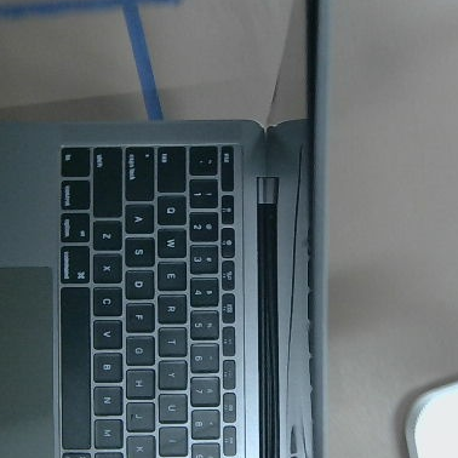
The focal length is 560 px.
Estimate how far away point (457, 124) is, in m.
0.458
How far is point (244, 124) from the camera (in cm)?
31.4
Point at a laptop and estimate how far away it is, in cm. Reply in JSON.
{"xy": [114, 281], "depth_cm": 31.3}
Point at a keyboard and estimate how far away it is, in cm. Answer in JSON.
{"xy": [152, 227], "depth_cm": 31.4}
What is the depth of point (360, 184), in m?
0.428
